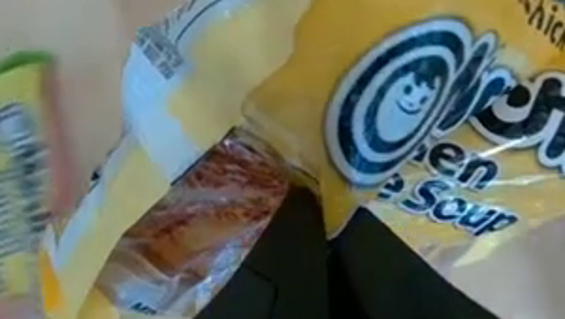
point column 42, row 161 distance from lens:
26.3 centimetres.
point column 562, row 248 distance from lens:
34.1 centimetres.
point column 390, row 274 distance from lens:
7.4 centimetres.
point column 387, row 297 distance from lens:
6.9 centimetres.
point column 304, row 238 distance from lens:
8.5 centimetres.
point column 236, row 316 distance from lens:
6.4 centimetres.
